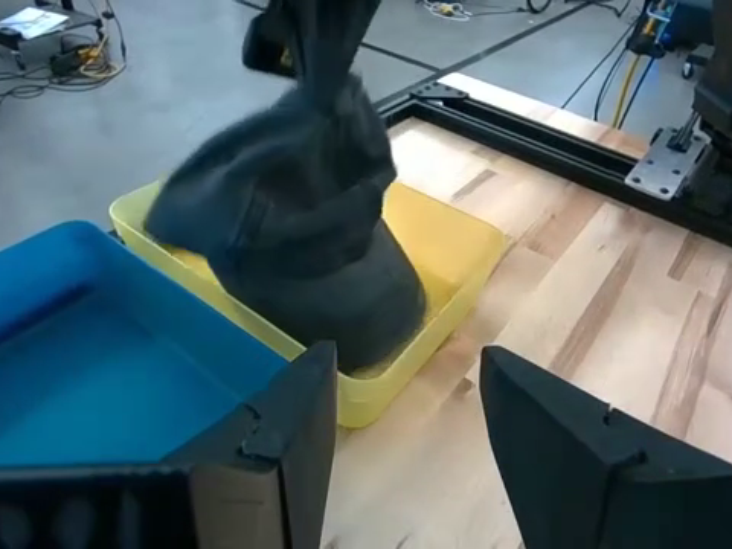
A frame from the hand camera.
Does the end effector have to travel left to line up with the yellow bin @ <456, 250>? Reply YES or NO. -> NO
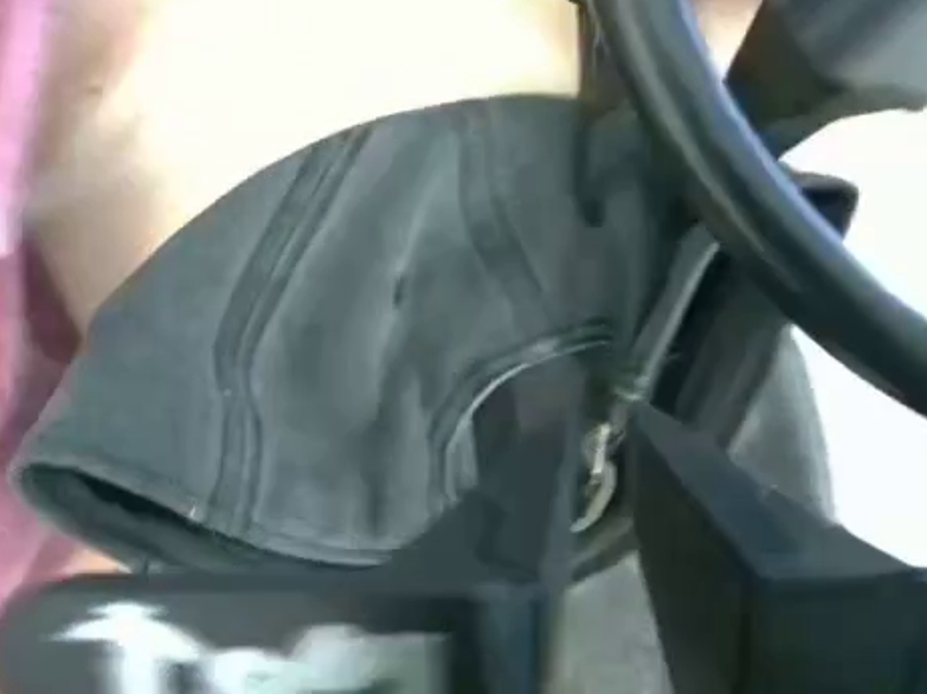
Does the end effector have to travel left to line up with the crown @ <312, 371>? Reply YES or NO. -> YES
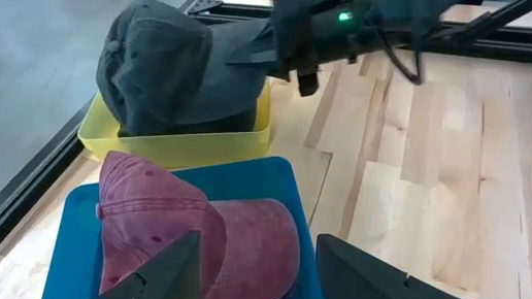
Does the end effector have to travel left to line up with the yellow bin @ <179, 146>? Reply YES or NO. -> YES
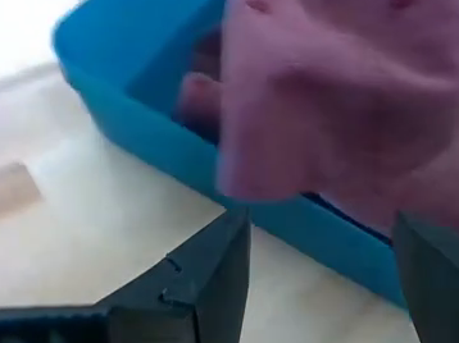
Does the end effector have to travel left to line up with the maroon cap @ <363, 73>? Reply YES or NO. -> NO
